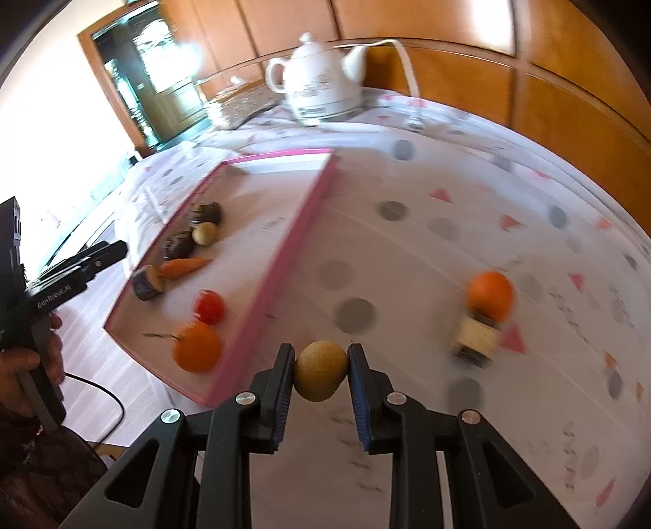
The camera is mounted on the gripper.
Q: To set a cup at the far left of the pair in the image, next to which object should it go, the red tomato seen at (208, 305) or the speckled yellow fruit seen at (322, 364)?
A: The red tomato.
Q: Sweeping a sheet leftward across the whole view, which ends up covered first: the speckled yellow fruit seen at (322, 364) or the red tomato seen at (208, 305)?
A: The speckled yellow fruit.
